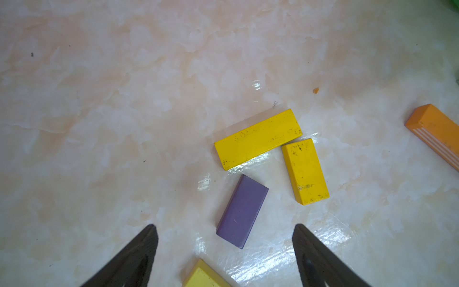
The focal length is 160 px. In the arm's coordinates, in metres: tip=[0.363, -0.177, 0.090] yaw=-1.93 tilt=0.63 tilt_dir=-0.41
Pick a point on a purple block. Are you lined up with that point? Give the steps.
Purple block: pixel (241, 211)
Spot straight below the gripper: (224, 203)
Gap right in the picture ~ 0.018 m
Gap up in the picture ~ -0.004 m
Picture right, in the arm's axes = (cos(yaw), sin(yaw)) = (cos(-1.93), sin(-1.93)) = (-0.352, -0.936)
Picture up, in the arm's axes = (-sin(yaw), cos(yaw)) = (0.936, -0.352)
Move = gap right * picture right + gap up * picture up = 0.018 * (-0.352, -0.936) + (-0.004) * (0.936, -0.352) = (-0.010, -0.015) m
New position = tip + move = (0.363, -0.177) + (-0.010, -0.015) = (0.353, -0.192) m
Length of the move = sqrt((-0.010)**2 + (-0.015)**2) = 0.018 m
Lined up (within 0.02 m)? 0.018 < 0.02, so yes
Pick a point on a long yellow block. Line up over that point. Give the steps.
Long yellow block: pixel (258, 139)
Spot straight below the gripper: (224, 203)
Gap right in the picture ~ 0.035 m
Gap up in the picture ~ 0.062 m
Picture right, in the arm's axes = (cos(yaw), sin(yaw)) = (cos(-1.93), sin(-1.93)) = (-0.352, -0.936)
Picture up, in the arm's axes = (-sin(yaw), cos(yaw)) = (0.936, -0.352)
Move = gap right * picture right + gap up * picture up = 0.035 * (-0.352, -0.936) + 0.062 * (0.936, -0.352) = (0.046, -0.055) m
New position = tip + move = (0.363, -0.177) + (0.046, -0.055) = (0.409, -0.232) m
Length of the move = sqrt(0.046**2 + (-0.055)**2) = 0.072 m
Lined up to begin with (within 0.02 m)? 0.072 >= 0.02, so no
